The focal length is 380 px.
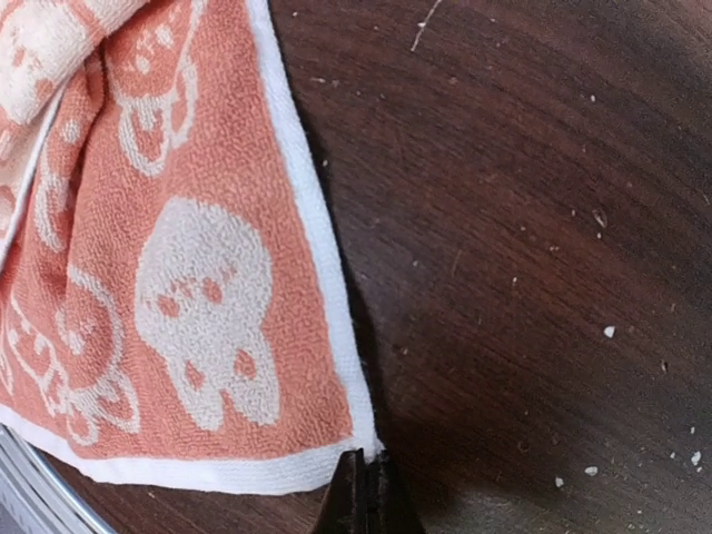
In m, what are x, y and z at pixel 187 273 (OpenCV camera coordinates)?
(-0.045, 0.002, 0.091)

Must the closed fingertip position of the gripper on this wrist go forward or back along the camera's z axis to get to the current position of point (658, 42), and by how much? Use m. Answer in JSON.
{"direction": "back", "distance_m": 0.025}

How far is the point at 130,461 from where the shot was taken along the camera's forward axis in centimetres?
10.7

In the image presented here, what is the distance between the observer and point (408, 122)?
0.083 metres

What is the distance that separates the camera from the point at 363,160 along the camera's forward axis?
3.40 inches

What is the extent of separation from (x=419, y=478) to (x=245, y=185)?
3.52 inches

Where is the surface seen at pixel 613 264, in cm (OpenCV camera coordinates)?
(6.1, 0.0, 7.7)

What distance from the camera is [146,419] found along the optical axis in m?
0.102

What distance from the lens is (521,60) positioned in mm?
77

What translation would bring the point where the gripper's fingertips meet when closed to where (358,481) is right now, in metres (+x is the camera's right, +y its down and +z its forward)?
(-0.002, -0.006, -0.016)

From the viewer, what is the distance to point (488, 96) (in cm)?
7.9

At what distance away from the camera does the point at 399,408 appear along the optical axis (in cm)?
9.0

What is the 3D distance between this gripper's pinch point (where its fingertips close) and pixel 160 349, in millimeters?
67

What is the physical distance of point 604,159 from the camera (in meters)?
0.075

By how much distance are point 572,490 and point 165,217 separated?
0.137 meters

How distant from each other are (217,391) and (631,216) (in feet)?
0.382

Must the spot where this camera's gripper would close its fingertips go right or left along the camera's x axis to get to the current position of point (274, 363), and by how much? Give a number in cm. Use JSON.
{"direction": "left", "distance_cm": 2.3}

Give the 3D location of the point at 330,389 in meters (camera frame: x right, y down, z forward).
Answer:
(-0.007, 0.030, 0.088)

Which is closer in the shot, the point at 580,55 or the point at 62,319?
the point at 580,55

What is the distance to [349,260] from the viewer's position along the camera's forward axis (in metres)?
0.089

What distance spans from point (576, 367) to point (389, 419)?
49mm

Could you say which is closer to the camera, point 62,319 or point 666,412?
point 666,412

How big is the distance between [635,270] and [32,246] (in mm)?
178

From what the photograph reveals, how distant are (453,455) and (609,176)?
0.081 meters
